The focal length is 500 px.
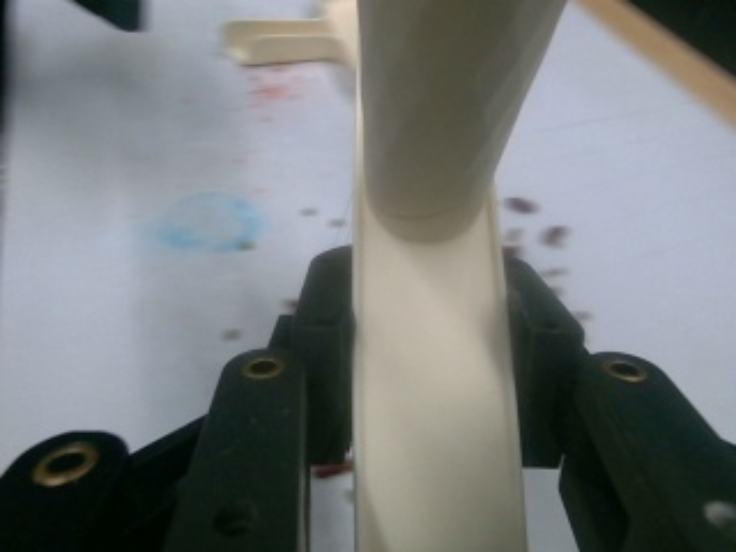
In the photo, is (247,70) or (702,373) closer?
(702,373)

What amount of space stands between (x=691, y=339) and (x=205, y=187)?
0.279 m

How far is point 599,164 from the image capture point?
33.9cm

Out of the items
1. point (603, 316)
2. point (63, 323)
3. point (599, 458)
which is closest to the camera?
point (599, 458)

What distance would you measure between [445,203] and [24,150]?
0.310 meters

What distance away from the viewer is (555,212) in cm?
30.5

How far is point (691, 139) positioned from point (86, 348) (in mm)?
417

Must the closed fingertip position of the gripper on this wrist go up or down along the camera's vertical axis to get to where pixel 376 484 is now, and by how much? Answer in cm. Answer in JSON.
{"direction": "down", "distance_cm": 2.5}

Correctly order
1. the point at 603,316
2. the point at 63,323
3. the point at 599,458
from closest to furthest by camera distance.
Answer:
the point at 599,458, the point at 63,323, the point at 603,316

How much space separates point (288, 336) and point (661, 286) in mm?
263

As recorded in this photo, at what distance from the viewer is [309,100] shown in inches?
13.94

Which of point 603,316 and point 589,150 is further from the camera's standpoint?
point 589,150

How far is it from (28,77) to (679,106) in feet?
1.591

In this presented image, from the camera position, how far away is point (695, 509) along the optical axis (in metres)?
0.048

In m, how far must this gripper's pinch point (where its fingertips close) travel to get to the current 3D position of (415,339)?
0.027

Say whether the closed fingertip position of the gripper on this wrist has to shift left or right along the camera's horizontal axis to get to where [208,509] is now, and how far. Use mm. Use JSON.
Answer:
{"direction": "left", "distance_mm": 26}

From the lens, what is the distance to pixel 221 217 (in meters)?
0.280

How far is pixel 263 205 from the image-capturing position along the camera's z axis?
0.288 metres

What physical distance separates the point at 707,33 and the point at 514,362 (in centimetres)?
150.6

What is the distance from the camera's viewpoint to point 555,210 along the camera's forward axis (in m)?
0.307

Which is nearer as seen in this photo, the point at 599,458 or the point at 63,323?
the point at 599,458

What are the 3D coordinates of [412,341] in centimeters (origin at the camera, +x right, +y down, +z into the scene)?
(0.8, 1.1, 8.6)

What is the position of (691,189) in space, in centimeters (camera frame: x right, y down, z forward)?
(21.8, -5.8, 33.1)

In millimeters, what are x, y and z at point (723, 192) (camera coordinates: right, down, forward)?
(241, -57, 333)

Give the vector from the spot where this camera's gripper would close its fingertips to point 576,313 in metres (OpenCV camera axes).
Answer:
(0.098, 0.013, 0.148)

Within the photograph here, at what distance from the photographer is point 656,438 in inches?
2.27

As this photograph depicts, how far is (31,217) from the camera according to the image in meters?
0.269
